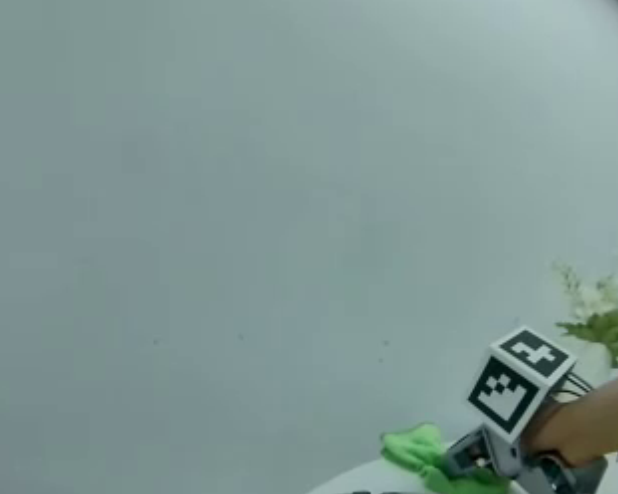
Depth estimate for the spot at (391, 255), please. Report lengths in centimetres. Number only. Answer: 44.3
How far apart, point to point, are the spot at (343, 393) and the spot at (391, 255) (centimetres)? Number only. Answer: 21.8
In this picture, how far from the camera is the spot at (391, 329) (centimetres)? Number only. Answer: 42.3
